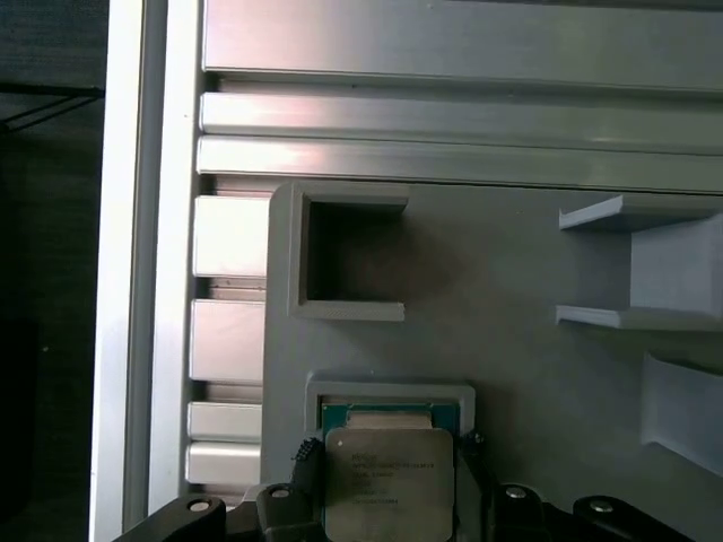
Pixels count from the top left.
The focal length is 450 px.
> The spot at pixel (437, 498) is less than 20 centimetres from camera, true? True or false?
true
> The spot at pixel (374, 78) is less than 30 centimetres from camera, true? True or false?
true
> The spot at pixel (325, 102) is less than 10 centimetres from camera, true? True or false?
false
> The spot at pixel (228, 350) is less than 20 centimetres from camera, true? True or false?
true
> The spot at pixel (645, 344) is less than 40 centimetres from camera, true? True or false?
true
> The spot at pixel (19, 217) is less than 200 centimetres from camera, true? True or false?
true
